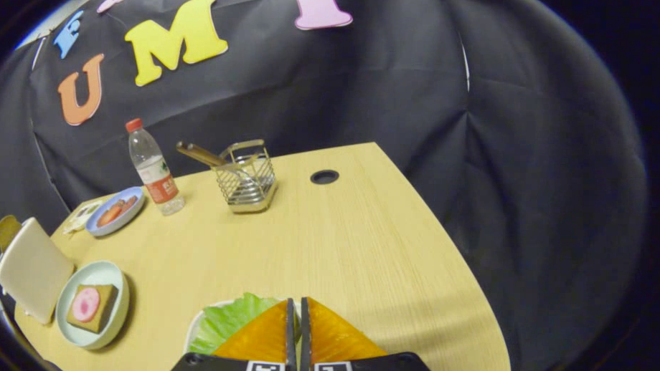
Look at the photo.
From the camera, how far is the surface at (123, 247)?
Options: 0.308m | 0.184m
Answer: 0.308m
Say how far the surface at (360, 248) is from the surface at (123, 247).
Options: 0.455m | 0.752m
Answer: 0.455m
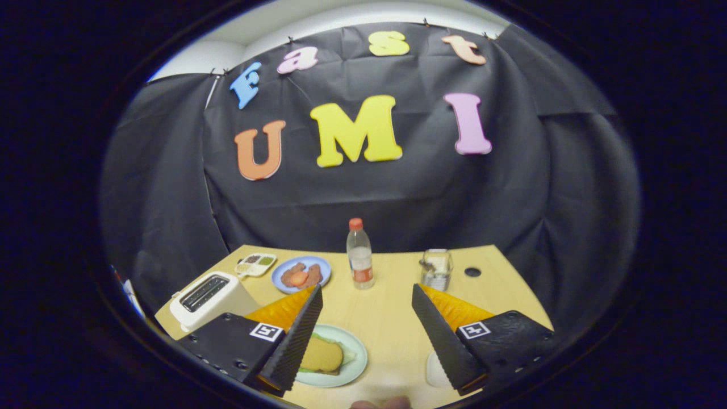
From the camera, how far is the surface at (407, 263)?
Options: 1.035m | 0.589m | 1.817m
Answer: 0.589m
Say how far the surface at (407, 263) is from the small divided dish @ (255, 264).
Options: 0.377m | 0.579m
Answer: 0.579m
